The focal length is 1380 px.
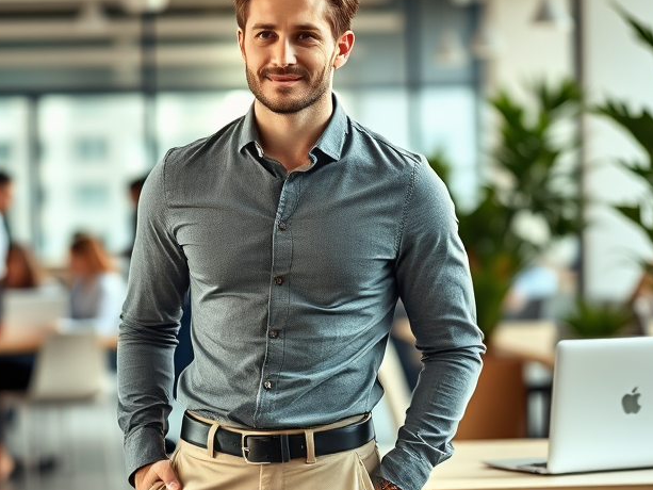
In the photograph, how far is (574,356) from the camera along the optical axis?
300 centimetres

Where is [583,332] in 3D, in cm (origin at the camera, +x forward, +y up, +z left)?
(621, -39, -114)

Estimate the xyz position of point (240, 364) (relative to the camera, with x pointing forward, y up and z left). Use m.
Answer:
(2.16, -0.19, 0.14)

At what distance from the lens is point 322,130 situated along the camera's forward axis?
2.24 meters

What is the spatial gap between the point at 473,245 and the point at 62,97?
19.5 feet

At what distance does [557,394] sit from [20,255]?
19.4 feet

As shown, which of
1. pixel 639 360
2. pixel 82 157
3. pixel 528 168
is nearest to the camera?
pixel 639 360

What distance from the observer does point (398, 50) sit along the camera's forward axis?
12.4m

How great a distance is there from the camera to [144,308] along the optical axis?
2321mm

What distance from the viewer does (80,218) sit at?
1246cm

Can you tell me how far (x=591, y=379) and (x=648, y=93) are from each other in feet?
26.6

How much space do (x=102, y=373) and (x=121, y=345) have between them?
525 cm

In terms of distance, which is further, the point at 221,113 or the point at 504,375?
the point at 221,113

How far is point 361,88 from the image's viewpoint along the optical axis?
12.3m

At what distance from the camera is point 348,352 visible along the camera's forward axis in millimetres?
2186

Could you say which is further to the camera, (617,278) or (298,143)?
(617,278)

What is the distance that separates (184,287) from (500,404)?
378cm

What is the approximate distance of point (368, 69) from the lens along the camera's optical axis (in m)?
12.4

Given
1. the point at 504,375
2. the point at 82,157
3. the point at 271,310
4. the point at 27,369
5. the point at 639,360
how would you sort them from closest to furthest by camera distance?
the point at 271,310 → the point at 639,360 → the point at 504,375 → the point at 27,369 → the point at 82,157

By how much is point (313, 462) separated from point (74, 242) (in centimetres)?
596

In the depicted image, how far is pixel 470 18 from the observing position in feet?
41.4

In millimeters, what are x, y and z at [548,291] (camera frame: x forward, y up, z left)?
(10009, -332, -1583)
